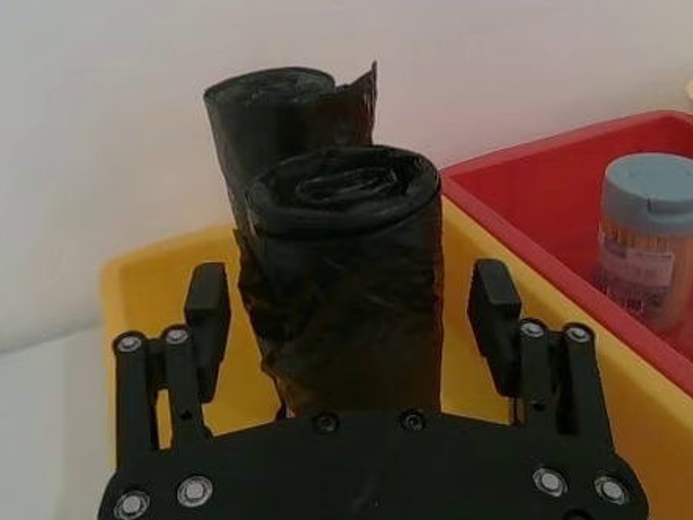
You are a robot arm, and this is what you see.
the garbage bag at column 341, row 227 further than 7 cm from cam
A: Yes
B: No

A: Yes

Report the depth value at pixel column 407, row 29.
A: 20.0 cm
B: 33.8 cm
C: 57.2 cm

B: 33.8 cm

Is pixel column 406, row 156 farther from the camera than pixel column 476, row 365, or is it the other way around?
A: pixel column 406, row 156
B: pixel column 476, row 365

B: pixel column 476, row 365

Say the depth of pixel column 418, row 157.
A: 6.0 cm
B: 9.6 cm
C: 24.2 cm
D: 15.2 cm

D: 15.2 cm

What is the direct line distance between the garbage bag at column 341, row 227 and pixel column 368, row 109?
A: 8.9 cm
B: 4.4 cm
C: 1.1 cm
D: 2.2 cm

A: 8.9 cm

